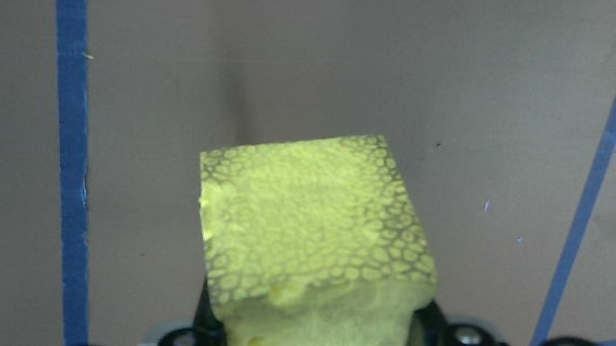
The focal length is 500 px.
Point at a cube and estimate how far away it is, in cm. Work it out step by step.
Pixel: (311, 240)
Opposite edges: (205, 267), (427, 248)
Size in pixels = √((427 - 205)² + (267 - 248)²) = 223 px
Physical size ≈ 5.7 cm
Depth = focal length × physical size / size in pixels = 500 × 5.7 / 223 = 12.8 cm
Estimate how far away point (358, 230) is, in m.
0.14
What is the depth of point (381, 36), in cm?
20.2
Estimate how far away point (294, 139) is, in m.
0.21
